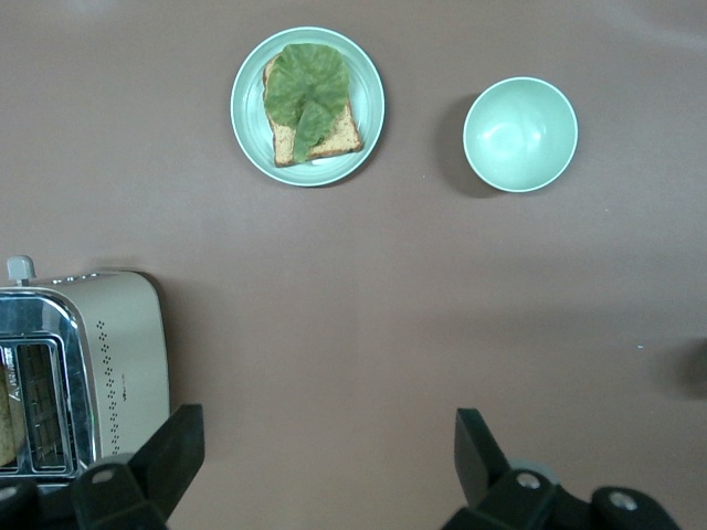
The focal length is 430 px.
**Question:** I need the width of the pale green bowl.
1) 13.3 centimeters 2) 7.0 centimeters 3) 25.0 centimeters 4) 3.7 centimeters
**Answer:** 1)

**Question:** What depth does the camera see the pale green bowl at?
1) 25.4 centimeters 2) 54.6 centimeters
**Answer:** 2)

